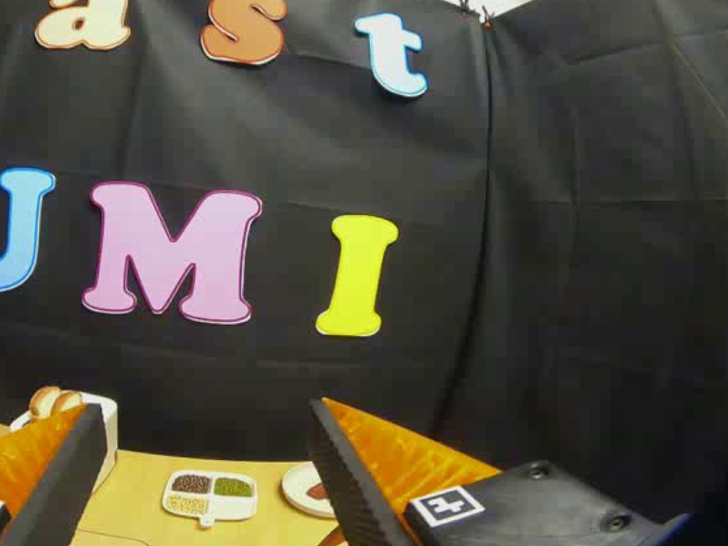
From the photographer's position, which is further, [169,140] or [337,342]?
[337,342]

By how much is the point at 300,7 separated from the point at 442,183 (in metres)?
0.652

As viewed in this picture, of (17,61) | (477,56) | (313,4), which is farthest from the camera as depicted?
(477,56)

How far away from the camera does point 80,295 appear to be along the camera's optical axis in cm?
73.0

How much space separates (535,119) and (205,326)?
1.040m

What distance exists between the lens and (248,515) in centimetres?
58.2

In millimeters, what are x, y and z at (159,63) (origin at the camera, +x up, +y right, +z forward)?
(541, -429, 751)

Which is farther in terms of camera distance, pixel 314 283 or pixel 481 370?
pixel 481 370

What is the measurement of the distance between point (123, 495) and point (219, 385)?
1.200 feet

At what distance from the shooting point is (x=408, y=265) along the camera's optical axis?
1.041m

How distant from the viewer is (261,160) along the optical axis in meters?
0.874

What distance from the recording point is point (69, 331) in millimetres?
725

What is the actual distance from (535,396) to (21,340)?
1197 millimetres

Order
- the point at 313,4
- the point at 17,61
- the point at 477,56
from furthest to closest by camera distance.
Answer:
the point at 477,56 → the point at 313,4 → the point at 17,61

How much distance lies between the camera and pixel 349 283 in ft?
3.190

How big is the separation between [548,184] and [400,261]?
0.457 meters

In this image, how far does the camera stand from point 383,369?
40.57 inches

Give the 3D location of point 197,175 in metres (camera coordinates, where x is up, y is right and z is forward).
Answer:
(0.236, -0.348, 0.815)

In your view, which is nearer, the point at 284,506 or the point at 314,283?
the point at 284,506

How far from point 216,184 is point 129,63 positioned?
0.396 m

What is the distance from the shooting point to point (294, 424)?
3.096 ft

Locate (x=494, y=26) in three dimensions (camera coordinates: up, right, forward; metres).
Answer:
(0.849, 0.522, 1.127)

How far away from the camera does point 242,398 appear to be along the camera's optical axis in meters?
0.889
